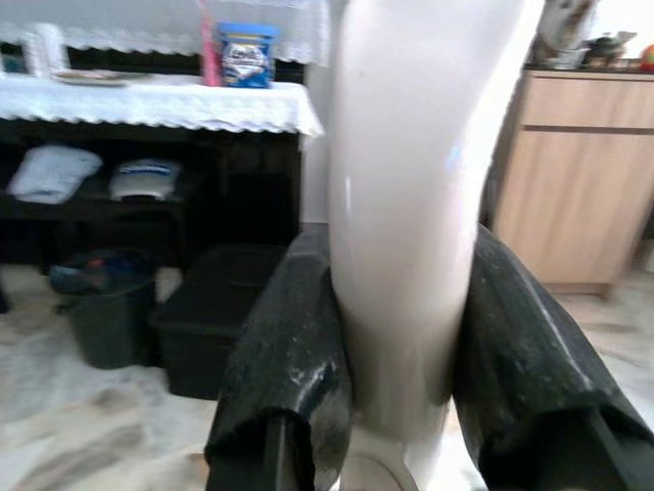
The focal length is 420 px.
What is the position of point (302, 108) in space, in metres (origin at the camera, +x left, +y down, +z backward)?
(0.070, -0.359, -1.140)

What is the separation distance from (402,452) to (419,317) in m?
0.03

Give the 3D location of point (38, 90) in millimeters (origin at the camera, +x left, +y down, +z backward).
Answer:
(770, -394, -1096)

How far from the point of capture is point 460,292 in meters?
0.06

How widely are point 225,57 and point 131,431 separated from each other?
0.99m

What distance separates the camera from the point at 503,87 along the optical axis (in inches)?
2.42

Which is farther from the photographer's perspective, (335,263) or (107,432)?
(107,432)

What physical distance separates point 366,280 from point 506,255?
0.103ft

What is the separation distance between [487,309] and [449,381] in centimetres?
2.0

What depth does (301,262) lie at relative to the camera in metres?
0.06

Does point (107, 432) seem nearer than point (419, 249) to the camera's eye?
No

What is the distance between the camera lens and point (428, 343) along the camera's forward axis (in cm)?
6.4

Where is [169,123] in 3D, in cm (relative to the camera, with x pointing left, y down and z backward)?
(44.1, -32.0, -114.2)

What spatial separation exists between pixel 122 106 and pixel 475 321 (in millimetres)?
1264

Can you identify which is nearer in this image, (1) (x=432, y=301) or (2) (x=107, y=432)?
(1) (x=432, y=301)

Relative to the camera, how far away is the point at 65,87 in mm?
1098

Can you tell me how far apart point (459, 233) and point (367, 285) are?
15mm

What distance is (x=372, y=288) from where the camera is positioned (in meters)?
0.06

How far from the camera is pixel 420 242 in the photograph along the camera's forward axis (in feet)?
0.19

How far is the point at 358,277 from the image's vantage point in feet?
0.20

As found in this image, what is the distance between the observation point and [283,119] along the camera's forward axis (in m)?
1.16
